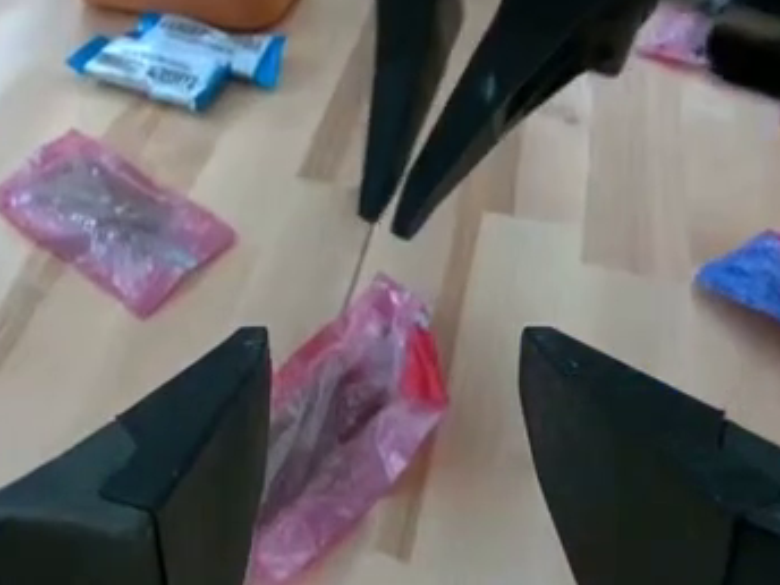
Along the direction of approach, how far does the pink candy at (341, 413) lie ahead of the tips?
about 124 mm

Homework: given the wrist camera view, must the robot's hand move up or down to point directly at the pink candy at (341, 413)?
down

Which way, and how far, should the hand shift sideways to be centered on the pink candy at (341, 413)?
7 mm to the left

